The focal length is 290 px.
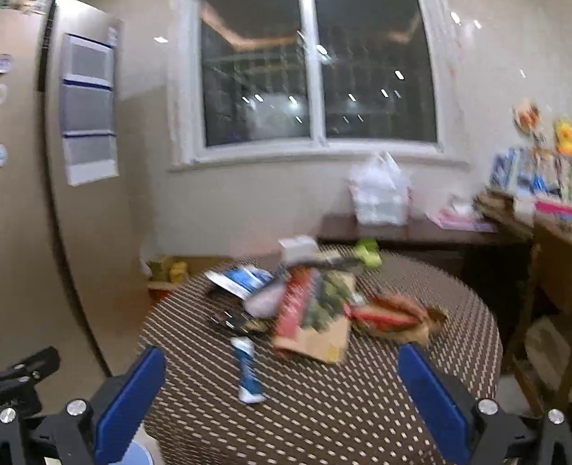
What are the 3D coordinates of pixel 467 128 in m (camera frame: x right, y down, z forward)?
(0.910, -0.555, 1.160)

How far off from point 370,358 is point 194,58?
5.737 ft

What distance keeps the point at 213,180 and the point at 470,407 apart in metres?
1.518

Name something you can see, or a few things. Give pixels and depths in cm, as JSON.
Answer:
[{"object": "brown dotted cloth", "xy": [325, 419], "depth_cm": 21.9}]

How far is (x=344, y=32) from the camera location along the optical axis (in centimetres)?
124.8

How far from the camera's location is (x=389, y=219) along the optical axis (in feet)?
3.779

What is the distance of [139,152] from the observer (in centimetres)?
150.6

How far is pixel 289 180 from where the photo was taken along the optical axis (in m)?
1.405

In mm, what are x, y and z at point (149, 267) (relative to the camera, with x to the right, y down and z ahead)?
(-768, 181, 1473)

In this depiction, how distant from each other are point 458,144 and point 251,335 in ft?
4.560

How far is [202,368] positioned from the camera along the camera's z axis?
0.297 m

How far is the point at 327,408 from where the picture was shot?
23.3cm

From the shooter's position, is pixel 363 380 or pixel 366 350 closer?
pixel 363 380

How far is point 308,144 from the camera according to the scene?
144.5cm

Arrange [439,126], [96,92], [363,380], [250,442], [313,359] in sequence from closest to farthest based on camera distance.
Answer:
[250,442], [363,380], [313,359], [96,92], [439,126]

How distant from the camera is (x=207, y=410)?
23.2 cm

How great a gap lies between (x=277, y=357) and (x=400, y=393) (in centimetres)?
14.9

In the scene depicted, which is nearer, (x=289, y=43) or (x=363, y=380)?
(x=363, y=380)
